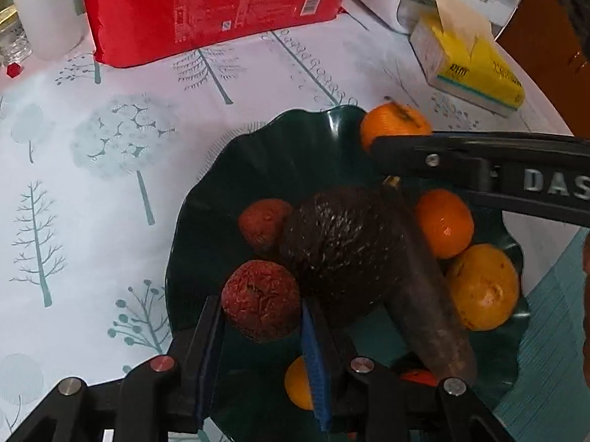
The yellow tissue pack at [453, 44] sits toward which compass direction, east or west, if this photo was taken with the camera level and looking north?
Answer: east
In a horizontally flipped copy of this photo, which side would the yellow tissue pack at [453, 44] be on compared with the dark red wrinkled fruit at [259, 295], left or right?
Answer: left
